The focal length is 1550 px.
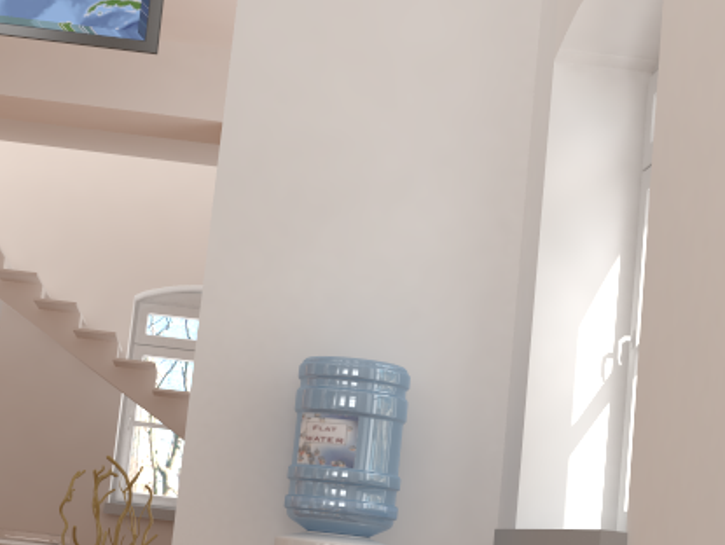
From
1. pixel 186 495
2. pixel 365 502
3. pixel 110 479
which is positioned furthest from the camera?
pixel 110 479

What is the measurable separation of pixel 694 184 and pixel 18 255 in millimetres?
8826

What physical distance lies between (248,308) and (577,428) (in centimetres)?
121

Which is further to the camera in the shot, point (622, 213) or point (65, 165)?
point (65, 165)

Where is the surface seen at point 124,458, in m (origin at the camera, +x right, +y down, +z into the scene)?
(-1.85, 1.45, 11.96)

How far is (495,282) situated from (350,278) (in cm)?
52

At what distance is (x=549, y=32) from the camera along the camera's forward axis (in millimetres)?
5575

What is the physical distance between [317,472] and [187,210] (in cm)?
719

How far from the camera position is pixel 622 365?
5.28 m

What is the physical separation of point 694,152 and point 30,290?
8074mm

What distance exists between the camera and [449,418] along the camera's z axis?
5495 mm

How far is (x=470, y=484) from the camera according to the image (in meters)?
5.47

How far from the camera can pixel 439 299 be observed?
18.2ft

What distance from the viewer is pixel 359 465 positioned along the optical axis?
500 centimetres

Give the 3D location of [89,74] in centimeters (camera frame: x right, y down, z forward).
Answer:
(-143, -104, 805)

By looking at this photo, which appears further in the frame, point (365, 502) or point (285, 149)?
point (285, 149)

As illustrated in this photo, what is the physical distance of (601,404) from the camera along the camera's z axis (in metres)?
5.25

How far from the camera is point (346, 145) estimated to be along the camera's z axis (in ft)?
18.4

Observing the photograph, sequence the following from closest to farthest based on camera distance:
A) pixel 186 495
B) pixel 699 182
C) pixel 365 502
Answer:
pixel 699 182 < pixel 365 502 < pixel 186 495

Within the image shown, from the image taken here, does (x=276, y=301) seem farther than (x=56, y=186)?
No

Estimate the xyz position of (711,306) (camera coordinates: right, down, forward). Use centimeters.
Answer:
(76, 7, 343)

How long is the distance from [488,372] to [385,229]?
628 millimetres

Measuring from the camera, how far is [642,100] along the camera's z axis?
544cm
